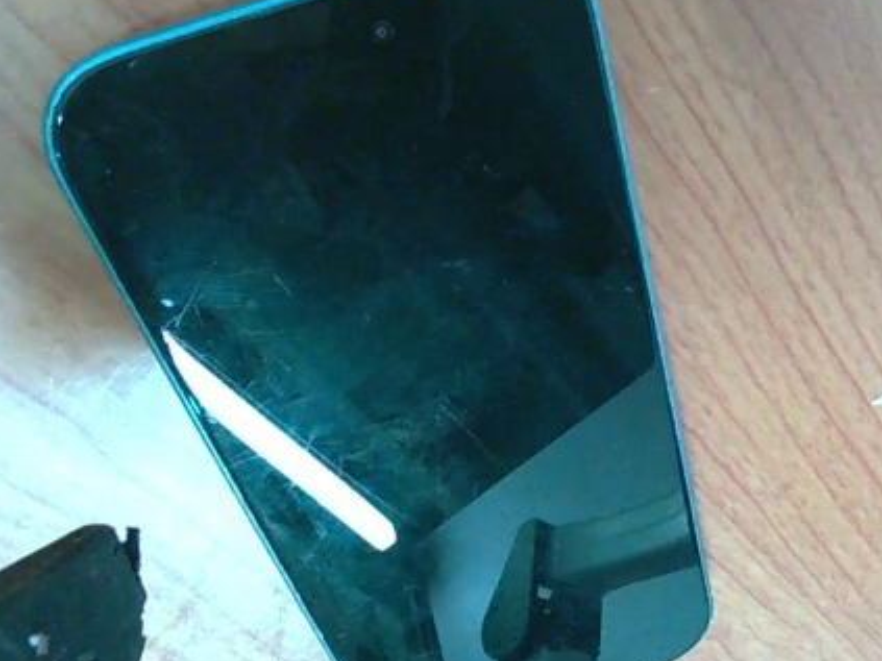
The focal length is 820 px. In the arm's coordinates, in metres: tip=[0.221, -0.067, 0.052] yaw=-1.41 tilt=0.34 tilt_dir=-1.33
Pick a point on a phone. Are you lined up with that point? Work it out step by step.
Phone: at (347, 188)
Where the gripper would land: (442, 411)
Gap right in the image ≈ -0.011 m
Gap up in the image ≈ 0.037 m
Image right, in the arm's axes = (cos(yaw), sin(yaw)) = (cos(-1.41), sin(-1.41)) = (0.160, -0.987)
Image up, in the arm's axes = (-sin(yaw), cos(yaw)) = (0.987, 0.160)
Move = gap right × image right + gap up × image up = -0.011 × (0.160, -0.987) + 0.037 × (0.987, 0.160) = (0.035, 0.017) m
New position = tip + move = (0.221, -0.067) + (0.035, 0.017) = (0.256, -0.050) m
Length of the move = √(0.035² + 0.017²) = 0.039 m
Lined up (within 0.02 m)? 0.039 ≥ 0.02, so no
